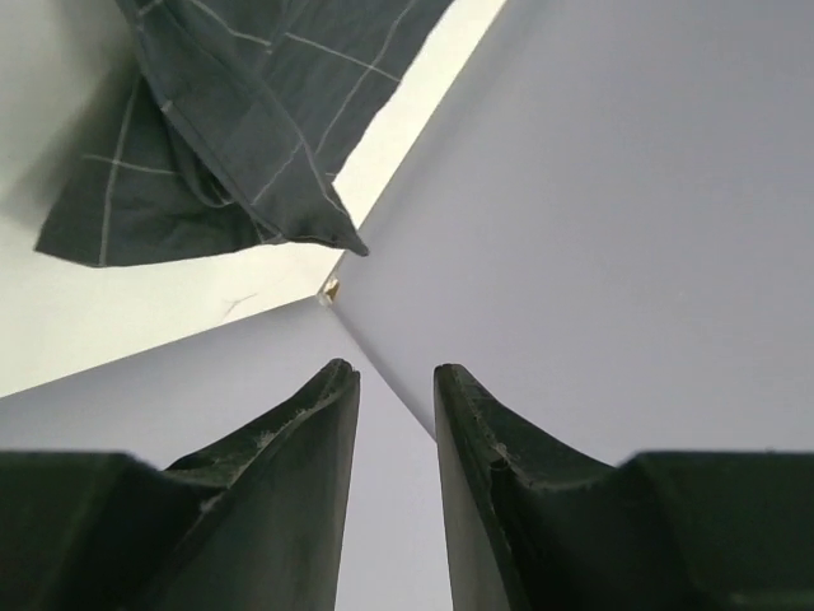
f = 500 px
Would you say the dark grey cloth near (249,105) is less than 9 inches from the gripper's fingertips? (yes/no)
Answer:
Yes.
